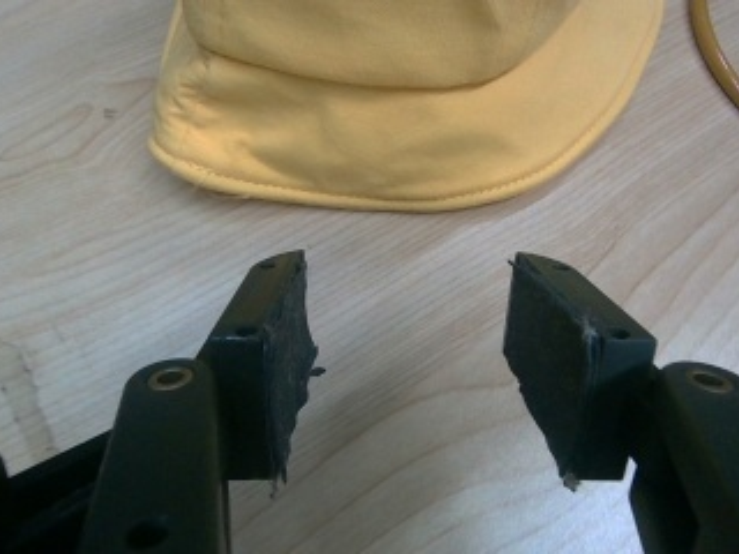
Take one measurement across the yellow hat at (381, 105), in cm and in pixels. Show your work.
Physical size ~ 15.8 cm
Edges: (158, 105), (624, 105)
Size in the image = 624 - 158 = 466 px
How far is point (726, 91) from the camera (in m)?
0.186
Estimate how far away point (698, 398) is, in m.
0.065
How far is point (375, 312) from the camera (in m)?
0.156
